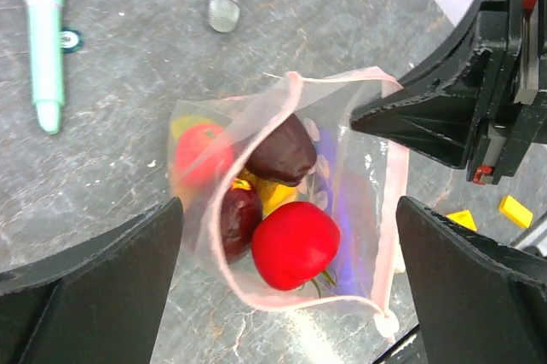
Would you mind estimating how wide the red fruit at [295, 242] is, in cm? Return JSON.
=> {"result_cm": 7.3}
